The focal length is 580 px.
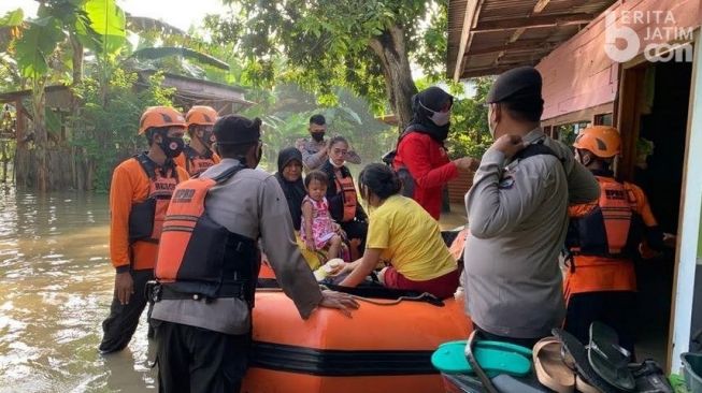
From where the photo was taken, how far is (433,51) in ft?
41.6

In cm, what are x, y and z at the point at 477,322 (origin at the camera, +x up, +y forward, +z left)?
(-47, 215, -47)

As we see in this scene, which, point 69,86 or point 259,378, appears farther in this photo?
point 69,86

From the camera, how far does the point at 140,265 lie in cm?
406

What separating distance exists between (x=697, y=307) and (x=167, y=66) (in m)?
22.3

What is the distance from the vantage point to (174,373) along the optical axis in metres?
2.54

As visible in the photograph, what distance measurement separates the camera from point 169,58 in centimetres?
2211

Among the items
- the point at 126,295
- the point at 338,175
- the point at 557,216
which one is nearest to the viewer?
the point at 557,216

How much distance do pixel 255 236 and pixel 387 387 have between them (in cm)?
105

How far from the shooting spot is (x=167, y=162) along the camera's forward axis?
4.16 m

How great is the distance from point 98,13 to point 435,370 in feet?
49.3

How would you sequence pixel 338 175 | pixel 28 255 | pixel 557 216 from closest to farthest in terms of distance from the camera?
pixel 557 216, pixel 338 175, pixel 28 255

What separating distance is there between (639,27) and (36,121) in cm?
1728

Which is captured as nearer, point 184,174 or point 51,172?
point 184,174

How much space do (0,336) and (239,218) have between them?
378cm

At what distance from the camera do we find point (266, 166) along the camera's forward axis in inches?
1264

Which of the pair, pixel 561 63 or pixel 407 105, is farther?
pixel 407 105

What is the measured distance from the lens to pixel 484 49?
6422mm

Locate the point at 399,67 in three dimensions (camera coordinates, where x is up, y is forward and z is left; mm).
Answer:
(2527, 11312, -944)

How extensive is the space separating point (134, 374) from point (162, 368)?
1938 mm

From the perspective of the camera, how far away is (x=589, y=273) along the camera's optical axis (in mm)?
3393

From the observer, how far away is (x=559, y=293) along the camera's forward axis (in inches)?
84.0

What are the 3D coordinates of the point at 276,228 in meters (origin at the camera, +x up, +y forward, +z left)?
(-0.14, 2.55, 0.33)
